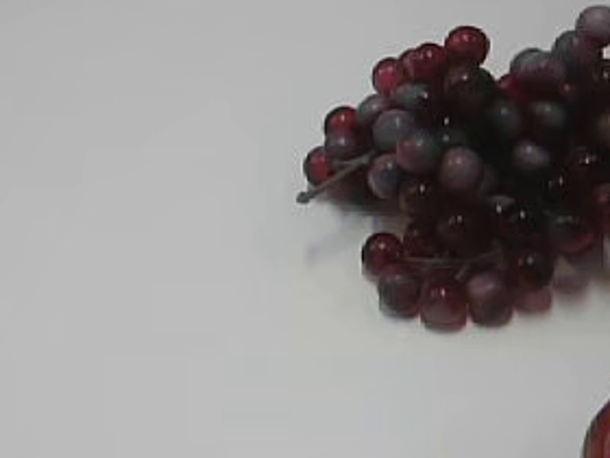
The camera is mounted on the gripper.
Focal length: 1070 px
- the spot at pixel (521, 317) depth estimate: 433 millimeters
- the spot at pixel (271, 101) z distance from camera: 533 millimeters
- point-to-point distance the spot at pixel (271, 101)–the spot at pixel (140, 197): 86 millimeters
